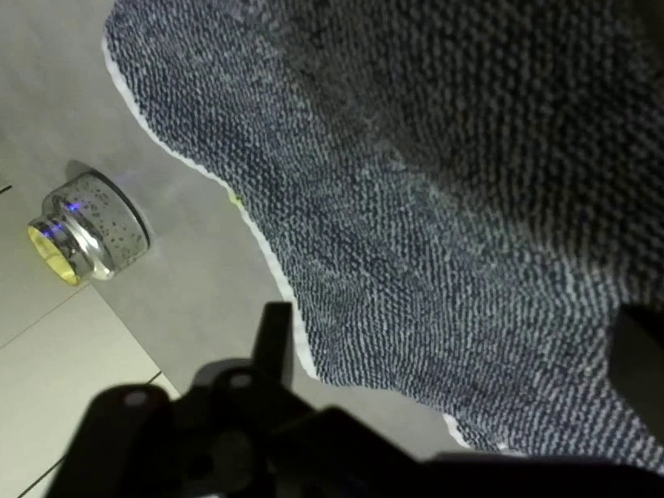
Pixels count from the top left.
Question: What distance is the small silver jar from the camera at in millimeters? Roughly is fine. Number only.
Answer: 445

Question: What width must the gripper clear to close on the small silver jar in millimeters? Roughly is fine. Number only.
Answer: 83

